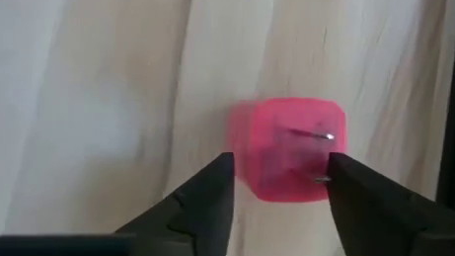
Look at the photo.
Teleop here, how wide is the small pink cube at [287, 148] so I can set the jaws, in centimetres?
3.4 centimetres

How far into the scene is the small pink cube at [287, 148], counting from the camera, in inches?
4.0 inches

